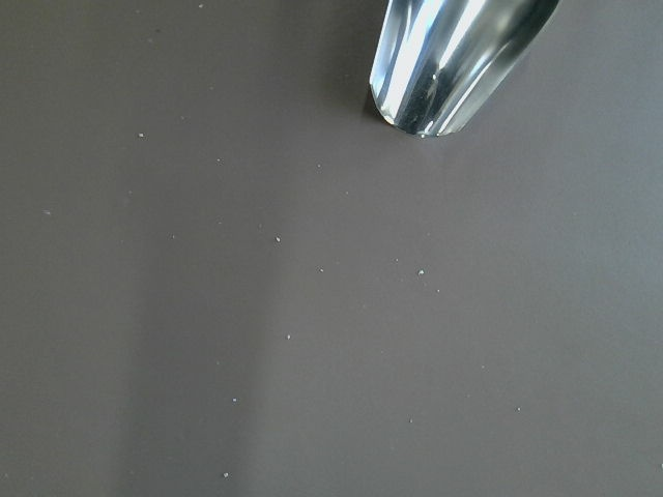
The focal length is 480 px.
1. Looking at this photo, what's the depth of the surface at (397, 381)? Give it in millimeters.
341 millimeters
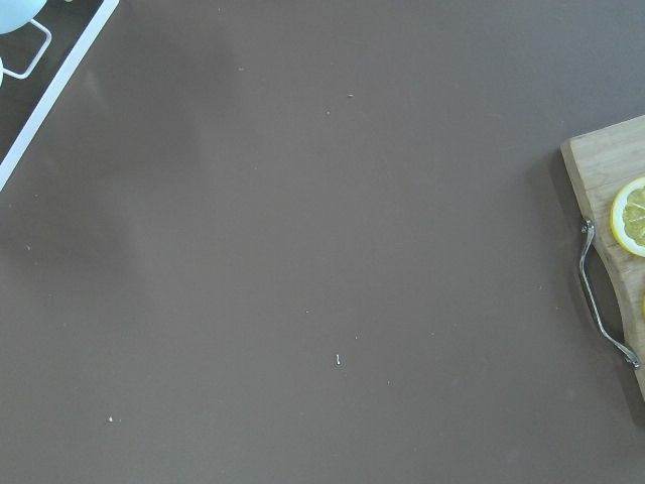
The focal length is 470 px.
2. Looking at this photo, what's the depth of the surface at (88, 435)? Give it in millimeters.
373 millimeters
